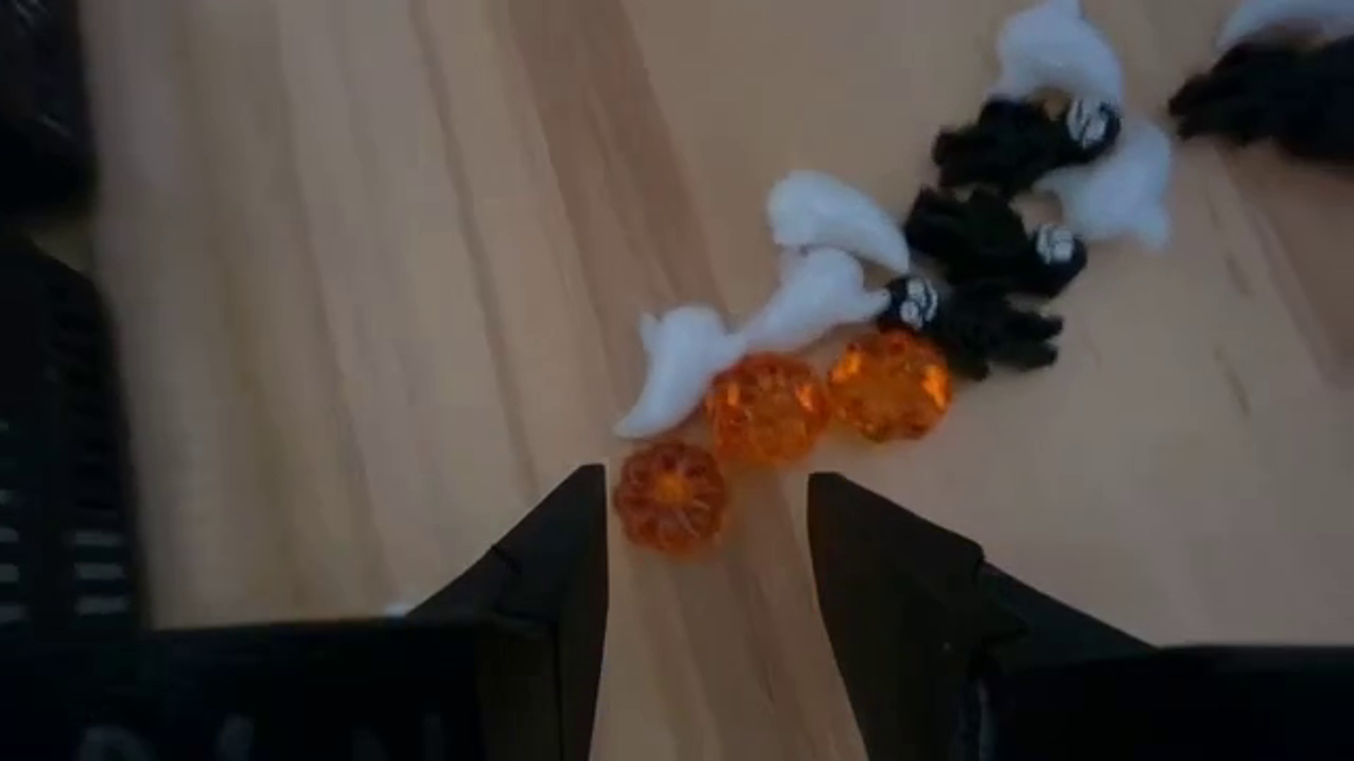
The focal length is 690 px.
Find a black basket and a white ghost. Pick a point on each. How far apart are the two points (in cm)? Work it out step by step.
Black basket: pixel (68, 531), depth ≈ 13.0 cm
White ghost: pixel (826, 214), depth ≈ 13.4 cm
Offset in the image plane ≈ 15.8 cm
Depth offset = 13.4 − 13.0 = 0.4 cm
Straight-line distance = √(offset in the image plane² + depth offset²) = √(15.8² + 0.4²) = 15.8 cm
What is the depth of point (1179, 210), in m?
0.14
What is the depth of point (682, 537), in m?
0.13
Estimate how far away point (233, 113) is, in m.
0.17
